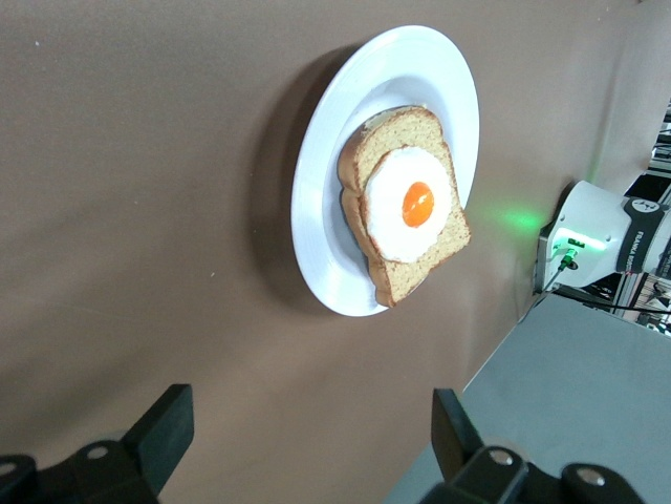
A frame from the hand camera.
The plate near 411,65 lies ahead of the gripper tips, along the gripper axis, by 131 mm.
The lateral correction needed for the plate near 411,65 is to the right.
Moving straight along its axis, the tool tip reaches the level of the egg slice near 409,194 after 152 mm.
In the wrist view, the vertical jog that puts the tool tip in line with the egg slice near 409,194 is 96 mm up.
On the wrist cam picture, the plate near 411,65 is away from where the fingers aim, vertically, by 183 mm up.
